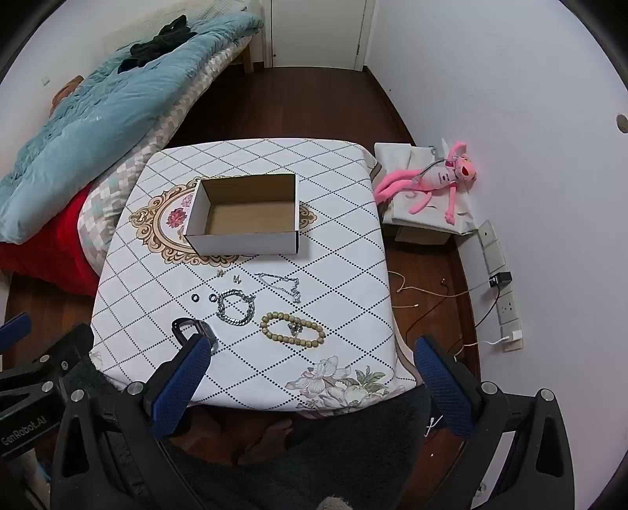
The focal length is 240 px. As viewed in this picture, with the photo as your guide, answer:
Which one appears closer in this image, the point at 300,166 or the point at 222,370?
the point at 222,370

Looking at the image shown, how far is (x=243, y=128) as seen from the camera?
121.5 cm

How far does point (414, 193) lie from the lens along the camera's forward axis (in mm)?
824

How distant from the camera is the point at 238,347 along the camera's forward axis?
335 mm

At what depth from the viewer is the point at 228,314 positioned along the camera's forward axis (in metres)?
0.355

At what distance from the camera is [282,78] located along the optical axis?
1.556 m

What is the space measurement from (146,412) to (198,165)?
55.5 centimetres

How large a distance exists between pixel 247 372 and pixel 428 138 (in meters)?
1.210

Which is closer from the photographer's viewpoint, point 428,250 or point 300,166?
point 300,166

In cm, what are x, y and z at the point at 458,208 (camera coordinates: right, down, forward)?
(53.2, -21.4, 75.2)

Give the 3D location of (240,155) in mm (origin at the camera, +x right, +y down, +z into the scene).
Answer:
(-168, -257, 500)

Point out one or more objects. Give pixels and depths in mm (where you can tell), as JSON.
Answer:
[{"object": "black band", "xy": [185, 328]}, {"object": "patterned tablecloth", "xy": [334, 283], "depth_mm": 387}, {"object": "thin silver necklace", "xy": [281, 285]}, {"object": "silver chain bracelet", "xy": [236, 306]}, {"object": "pink plush toy", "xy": [436, 181], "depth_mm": 765}, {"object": "empty white cardboard box", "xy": [243, 241], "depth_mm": 357}]

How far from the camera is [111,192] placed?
0.432 metres

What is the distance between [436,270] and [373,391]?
2.377ft

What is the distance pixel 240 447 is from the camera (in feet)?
1.922

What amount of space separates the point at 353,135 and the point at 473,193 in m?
0.801

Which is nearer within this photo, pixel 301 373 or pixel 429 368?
pixel 429 368

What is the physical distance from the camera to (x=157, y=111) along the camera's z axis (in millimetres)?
508
